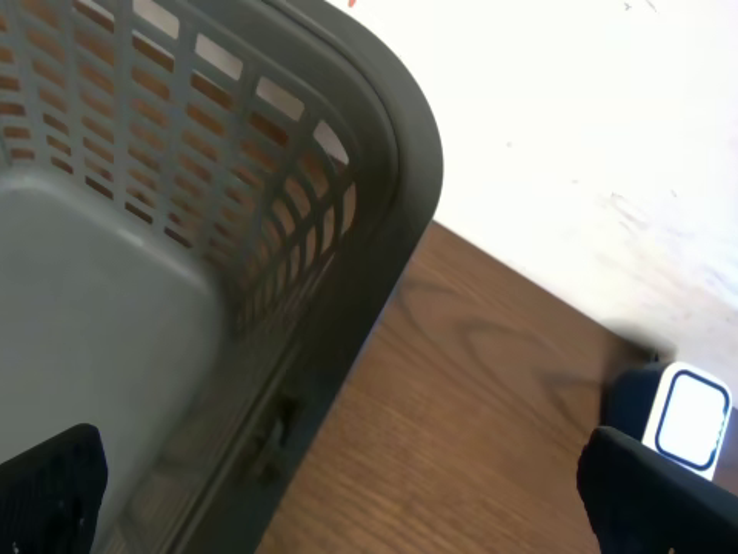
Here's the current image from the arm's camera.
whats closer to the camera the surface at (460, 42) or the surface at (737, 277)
the surface at (460, 42)
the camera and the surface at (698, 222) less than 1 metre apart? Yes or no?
yes
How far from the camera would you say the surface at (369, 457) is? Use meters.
0.444 metres
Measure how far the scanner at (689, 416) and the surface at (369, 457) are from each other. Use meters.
0.324 metres
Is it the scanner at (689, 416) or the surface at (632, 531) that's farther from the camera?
the scanner at (689, 416)
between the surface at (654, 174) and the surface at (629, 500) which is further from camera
the surface at (654, 174)
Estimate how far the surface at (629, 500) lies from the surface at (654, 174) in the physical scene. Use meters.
0.423 metres
